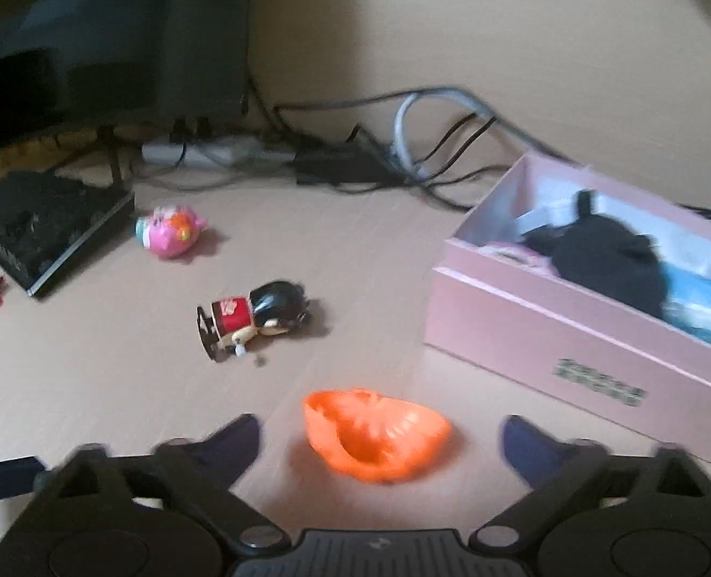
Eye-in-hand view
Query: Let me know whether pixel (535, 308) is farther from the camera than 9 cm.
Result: yes
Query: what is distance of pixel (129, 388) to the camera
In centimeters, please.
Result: 19.8 cm
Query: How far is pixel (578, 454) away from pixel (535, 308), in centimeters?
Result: 10.2 cm
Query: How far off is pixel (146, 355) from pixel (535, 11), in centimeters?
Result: 42.9 cm
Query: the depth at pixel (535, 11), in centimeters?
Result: 28.5 cm
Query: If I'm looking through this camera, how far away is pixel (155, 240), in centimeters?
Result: 28.1 cm
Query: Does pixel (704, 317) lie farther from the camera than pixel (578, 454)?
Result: yes
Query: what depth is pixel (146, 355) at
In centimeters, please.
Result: 21.8 cm
